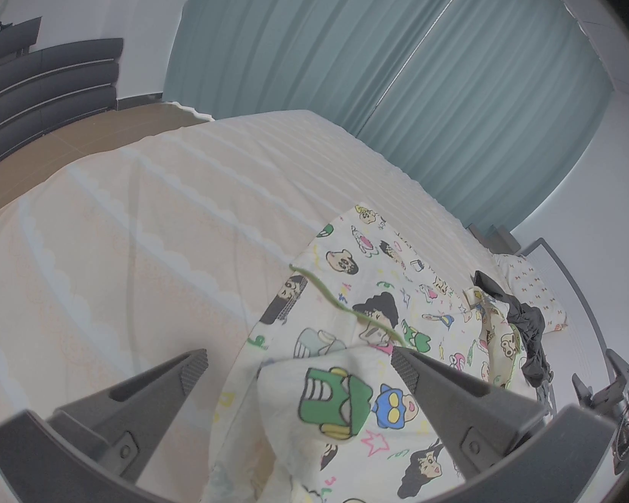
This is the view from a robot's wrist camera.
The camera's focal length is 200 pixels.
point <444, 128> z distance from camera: 1.068m
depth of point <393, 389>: 0.144m
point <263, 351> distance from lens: 0.126m
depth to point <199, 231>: 0.163m
